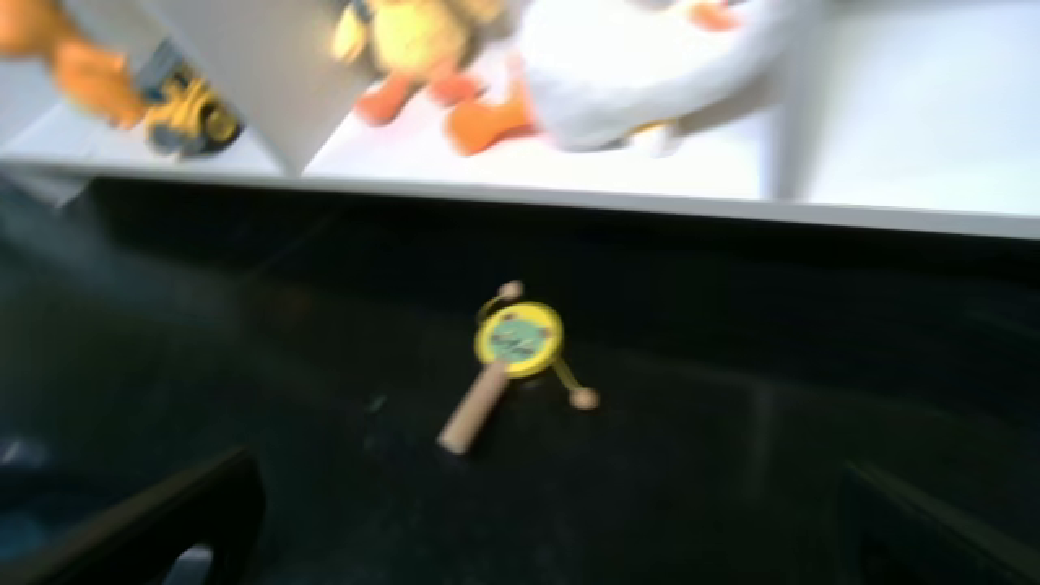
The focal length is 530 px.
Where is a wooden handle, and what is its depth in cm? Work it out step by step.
Location: (463, 424)
Opposite edges: (448, 450), (503, 360)
Span in pixels = √((503 - 448)² + (450 - 360)²) = 105 px
Physical span ≈ 6.2 cm
Distance = focal length × physical span / span in pixels = 530 × 6.2 / 105 = 31.3 cm
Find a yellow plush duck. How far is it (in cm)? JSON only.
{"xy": [416, 31], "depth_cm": 35.1}
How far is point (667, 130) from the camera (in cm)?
26.2
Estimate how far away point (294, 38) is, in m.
0.353
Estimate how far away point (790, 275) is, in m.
0.310
